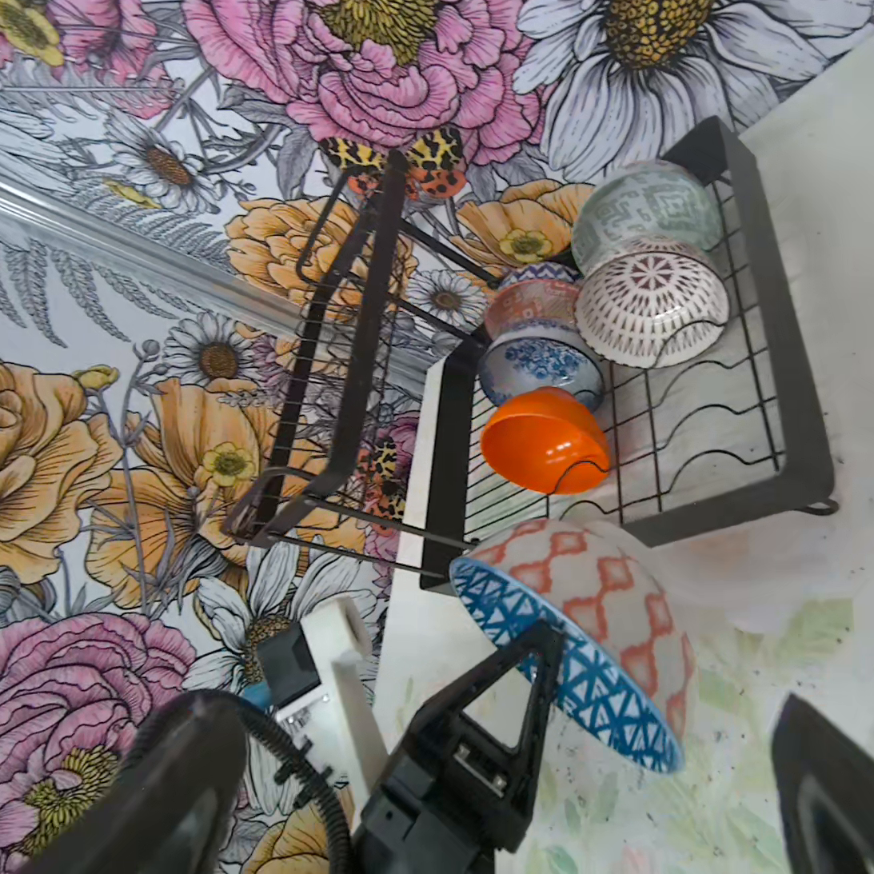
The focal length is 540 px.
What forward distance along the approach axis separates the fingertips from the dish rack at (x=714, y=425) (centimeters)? The dish rack at (x=714, y=425) is 28.2 cm ahead.
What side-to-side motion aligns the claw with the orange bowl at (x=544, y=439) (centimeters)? My estimate is 3.0 cm to the right.
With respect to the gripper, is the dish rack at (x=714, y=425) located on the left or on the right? Right, I think.
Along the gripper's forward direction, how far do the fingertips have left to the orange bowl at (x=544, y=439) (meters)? Still 0.357 m.
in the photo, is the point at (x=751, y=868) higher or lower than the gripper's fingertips The point at (x=751, y=868) is lower in the photo.
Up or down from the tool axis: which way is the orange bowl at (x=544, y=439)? Move the gripper down.
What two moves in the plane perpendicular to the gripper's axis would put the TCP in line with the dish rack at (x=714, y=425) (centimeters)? It's 14.7 cm to the right and 9.1 cm down in the gripper's frame.
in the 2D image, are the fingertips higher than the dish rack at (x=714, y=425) No.
